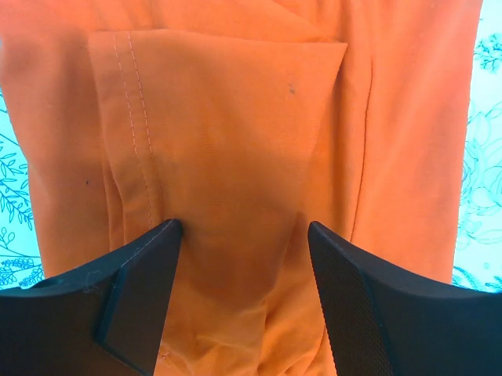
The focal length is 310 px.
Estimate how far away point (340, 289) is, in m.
0.099
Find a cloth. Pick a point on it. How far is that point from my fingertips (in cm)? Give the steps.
Where the fingertips would meet: at (242, 228), depth ≈ 14.9 cm
Cloth: at (248, 121), depth ≈ 13.8 cm
Ahead = object depth − fingertip depth = 13.8 − 14.9 = -1.1 cm
Right of the fingertips ≈ 0.3 cm
Down from the fingertips ≈ -4.9 cm
Total distance = √(ahead² + right² + down²) = √((-1.1)² + 0.3² + (-4.9)²) = 5.0 cm
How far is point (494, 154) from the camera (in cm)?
16.2
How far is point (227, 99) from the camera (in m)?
0.136
